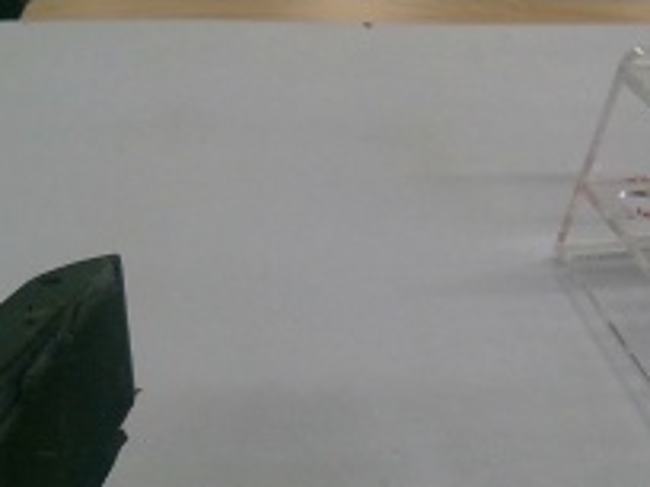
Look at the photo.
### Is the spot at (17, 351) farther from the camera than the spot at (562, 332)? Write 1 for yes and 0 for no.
0

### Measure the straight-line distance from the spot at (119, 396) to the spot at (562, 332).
Looks like 0.154 m.

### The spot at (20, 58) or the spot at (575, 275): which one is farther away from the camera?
It would be the spot at (20, 58).

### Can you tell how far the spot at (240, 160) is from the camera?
I'd say 0.273 m.

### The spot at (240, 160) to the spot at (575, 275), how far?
The distance is about 0.132 m.

